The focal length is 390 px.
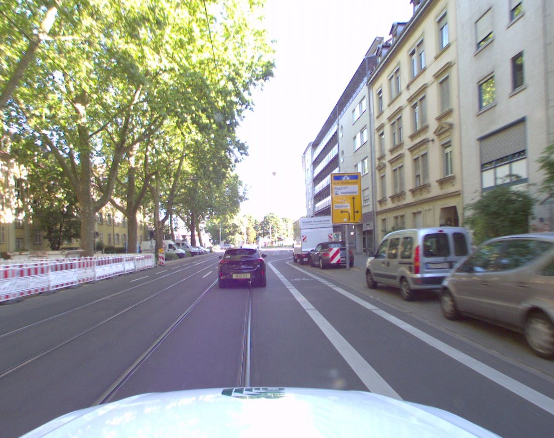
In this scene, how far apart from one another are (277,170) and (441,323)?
16109 mm

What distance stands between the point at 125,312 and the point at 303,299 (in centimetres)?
454

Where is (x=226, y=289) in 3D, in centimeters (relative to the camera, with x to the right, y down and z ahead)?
(-178, 238, 1298)

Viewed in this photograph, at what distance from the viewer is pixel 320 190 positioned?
59.3 m

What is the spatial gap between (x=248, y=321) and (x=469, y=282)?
401 cm

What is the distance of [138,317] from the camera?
806 centimetres

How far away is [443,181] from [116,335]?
64.5ft

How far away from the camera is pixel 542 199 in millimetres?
14643

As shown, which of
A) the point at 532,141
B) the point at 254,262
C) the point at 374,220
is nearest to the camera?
the point at 254,262

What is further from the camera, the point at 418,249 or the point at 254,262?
the point at 254,262

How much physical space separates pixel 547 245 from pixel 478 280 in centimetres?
136

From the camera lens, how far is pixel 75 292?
13.7m

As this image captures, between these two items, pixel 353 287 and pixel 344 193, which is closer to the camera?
pixel 353 287

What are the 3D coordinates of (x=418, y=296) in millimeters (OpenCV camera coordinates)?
(3258, 1798, 9210)

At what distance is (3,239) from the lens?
33.1 m

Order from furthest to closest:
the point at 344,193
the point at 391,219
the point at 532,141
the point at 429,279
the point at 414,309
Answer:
the point at 391,219 > the point at 344,193 > the point at 532,141 > the point at 429,279 > the point at 414,309

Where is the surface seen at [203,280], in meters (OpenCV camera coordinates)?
(-3.21, 2.63, 16.21)

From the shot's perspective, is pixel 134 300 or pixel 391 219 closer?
pixel 134 300

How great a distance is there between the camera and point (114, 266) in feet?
65.5

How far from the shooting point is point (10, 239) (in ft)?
111

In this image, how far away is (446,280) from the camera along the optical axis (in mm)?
7689

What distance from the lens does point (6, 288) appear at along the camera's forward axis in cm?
1284

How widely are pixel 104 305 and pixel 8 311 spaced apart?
94.9 inches
